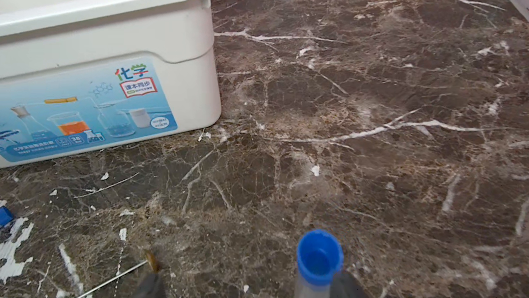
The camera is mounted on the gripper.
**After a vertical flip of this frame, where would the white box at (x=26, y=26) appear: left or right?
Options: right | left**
left

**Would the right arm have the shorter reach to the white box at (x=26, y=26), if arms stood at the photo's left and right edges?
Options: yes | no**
no

